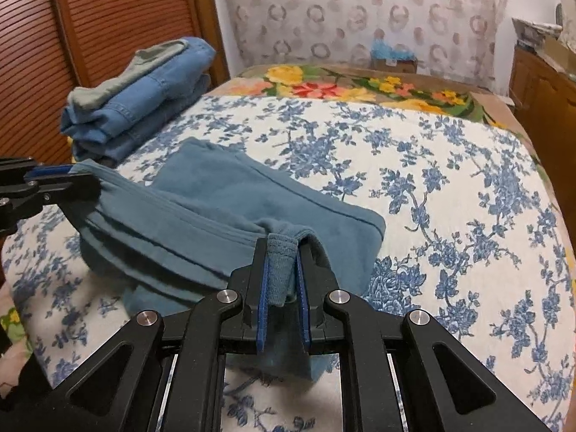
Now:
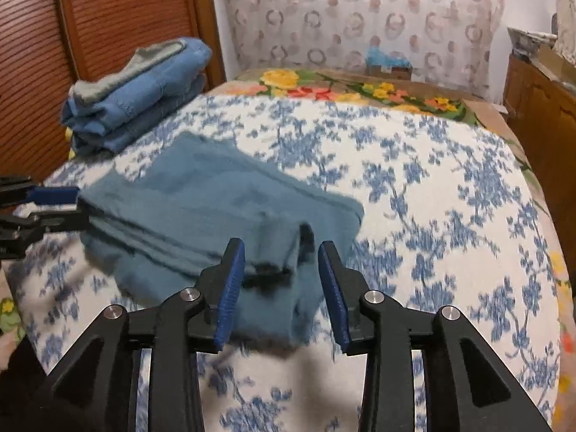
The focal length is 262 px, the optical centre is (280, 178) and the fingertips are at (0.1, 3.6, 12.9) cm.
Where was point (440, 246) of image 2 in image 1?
[463, 260]
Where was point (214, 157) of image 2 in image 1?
[222, 165]
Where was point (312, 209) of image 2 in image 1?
[331, 223]
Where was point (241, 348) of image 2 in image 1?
[261, 377]
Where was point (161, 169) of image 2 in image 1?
[167, 179]
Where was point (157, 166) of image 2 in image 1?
[162, 176]
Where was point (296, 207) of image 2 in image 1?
[314, 221]
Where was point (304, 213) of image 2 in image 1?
[323, 228]
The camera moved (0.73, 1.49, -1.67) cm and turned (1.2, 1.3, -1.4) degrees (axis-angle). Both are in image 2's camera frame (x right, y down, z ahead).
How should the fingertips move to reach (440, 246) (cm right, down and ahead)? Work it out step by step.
Same point in image 1: (463, 260)
Lens distortion: too large to triangulate
Depth by eye ≈ 17.5 cm
Right of the camera ≈ 12.7 cm
Down from the camera ≈ 5.4 cm
From the fingertips = (right, down, depth) - fingertips = (12.7, 5.4, 17.5) - (0.1, 3.6, 12.9) = (12.6, 1.8, 4.6) cm
Between the fingers? no
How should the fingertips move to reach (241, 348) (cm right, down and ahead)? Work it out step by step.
Same point in image 1: (261, 377)
Lens distortion: too large to triangulate
Depth by eye ≈ 13.6 cm
Right of the camera ≈ -2.4 cm
Down from the camera ≈ 10.5 cm
From the fingertips = (right, down, depth) - fingertips = (-2.4, 10.5, 13.6) - (0.1, 3.6, 12.9) = (-2.5, 6.9, 0.7) cm
Between the fingers? no
